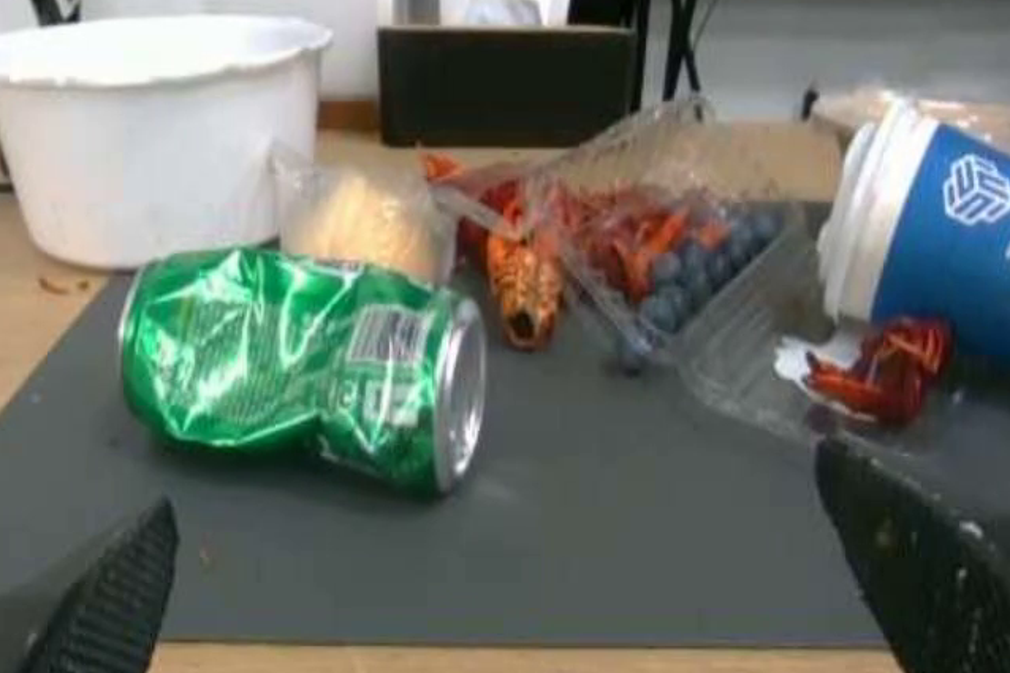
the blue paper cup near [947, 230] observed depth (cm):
34.8
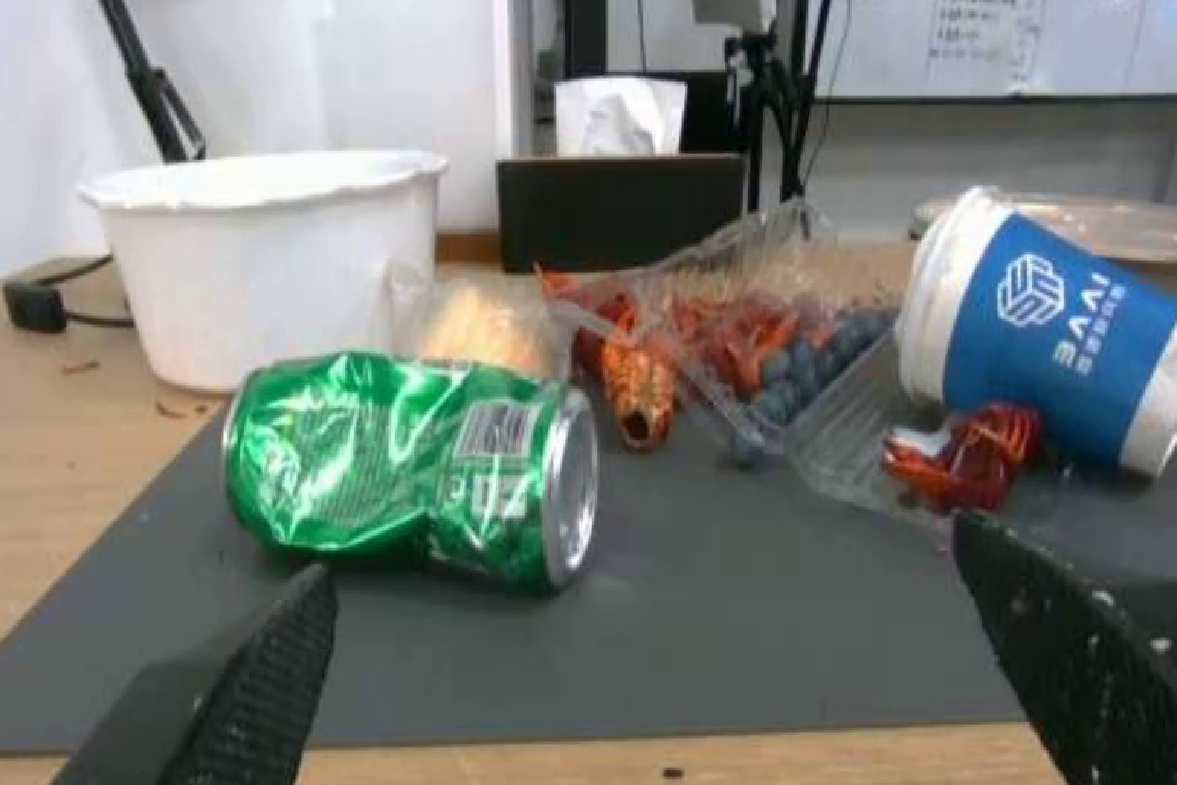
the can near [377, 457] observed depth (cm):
28.5
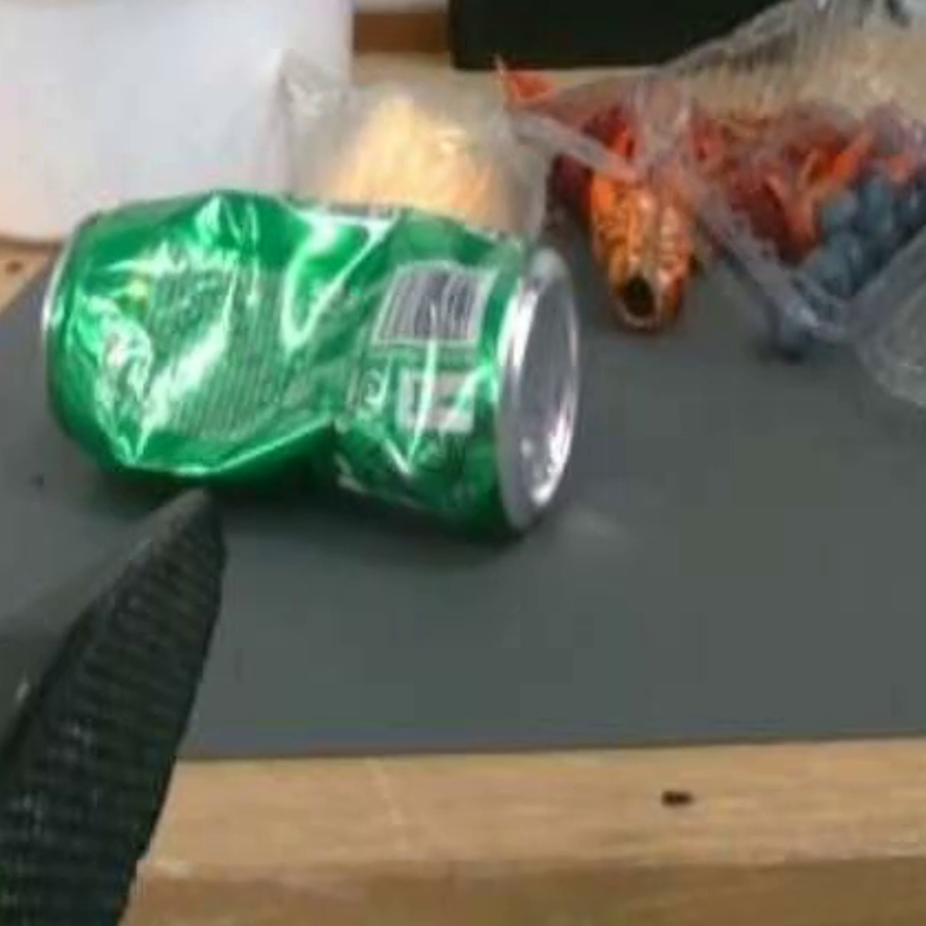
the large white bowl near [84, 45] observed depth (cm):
41.1
